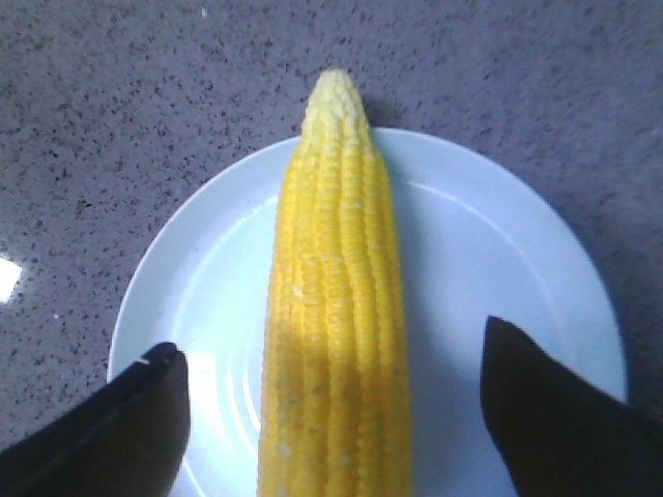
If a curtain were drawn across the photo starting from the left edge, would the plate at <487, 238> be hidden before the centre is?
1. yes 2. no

2.

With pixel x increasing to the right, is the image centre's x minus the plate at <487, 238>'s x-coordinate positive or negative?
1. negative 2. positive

1.

